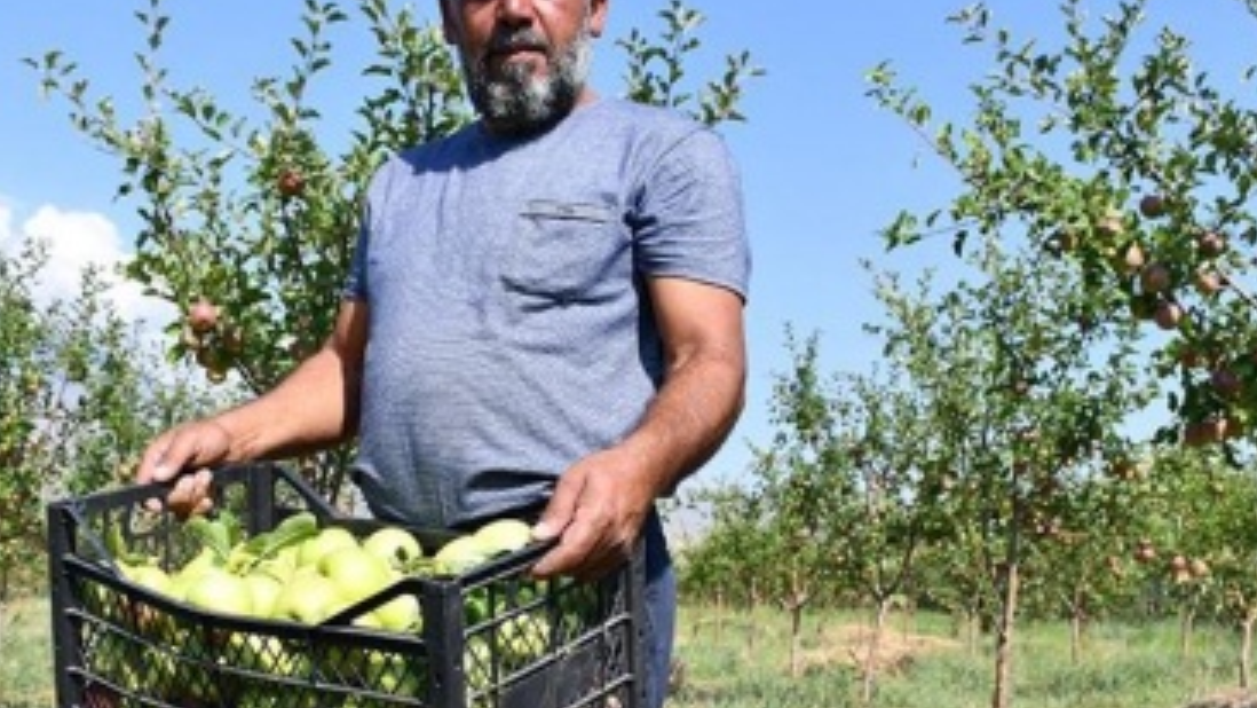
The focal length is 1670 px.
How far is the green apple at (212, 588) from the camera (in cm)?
215.2
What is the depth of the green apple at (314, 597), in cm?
209.4
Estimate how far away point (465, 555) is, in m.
2.152
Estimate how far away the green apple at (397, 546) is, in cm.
234.7
